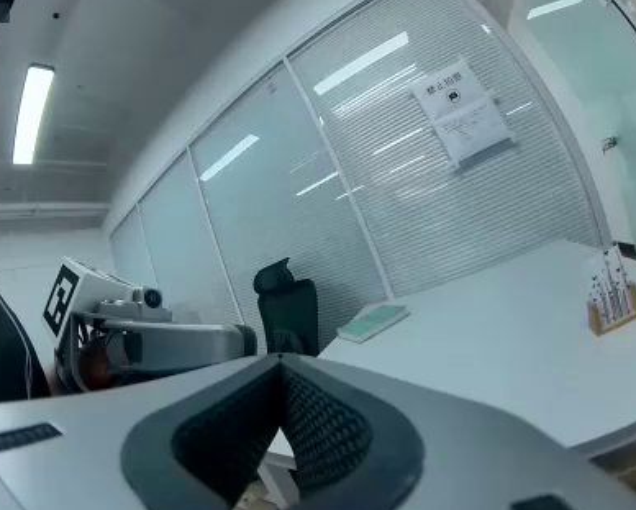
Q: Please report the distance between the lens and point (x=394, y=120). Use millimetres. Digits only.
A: 1175
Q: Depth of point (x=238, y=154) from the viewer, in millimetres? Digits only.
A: 1631
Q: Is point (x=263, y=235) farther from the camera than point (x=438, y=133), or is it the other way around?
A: point (x=263, y=235)
